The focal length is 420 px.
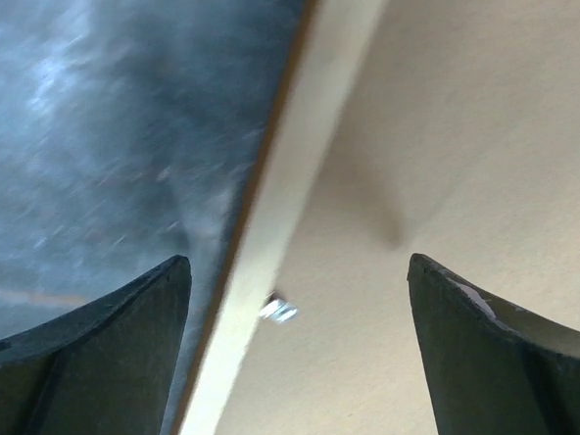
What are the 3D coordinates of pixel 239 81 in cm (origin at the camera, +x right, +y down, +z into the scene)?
(-1.5, -4.0, 12.5)

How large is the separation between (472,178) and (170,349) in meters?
0.119

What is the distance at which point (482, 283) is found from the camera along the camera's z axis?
180 mm

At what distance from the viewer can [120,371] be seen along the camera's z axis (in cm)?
9.3

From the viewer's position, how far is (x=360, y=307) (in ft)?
0.560

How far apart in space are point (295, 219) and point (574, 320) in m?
0.149

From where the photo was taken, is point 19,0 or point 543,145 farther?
point 543,145

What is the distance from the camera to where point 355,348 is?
185 mm

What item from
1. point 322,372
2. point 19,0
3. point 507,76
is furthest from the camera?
point 322,372

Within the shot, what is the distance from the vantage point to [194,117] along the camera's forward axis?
12.9cm

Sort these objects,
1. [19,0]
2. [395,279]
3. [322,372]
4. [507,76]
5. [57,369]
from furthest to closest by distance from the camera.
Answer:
[322,372], [395,279], [507,76], [19,0], [57,369]

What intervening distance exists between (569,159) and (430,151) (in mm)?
55

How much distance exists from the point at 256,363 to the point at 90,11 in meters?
0.142

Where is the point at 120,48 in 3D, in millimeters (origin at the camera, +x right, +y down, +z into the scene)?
(-46, -46, 115)

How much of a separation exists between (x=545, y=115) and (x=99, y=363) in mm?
155

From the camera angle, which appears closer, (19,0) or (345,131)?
(19,0)

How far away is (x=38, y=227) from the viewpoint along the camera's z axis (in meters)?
0.141

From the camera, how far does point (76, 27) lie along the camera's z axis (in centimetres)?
11.1

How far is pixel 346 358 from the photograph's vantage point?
0.187m

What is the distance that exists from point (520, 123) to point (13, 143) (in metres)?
0.163

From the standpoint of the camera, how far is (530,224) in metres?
0.167

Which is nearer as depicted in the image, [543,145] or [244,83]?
[244,83]

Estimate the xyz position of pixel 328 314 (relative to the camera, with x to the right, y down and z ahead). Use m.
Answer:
(0.016, 0.040, 0.172)
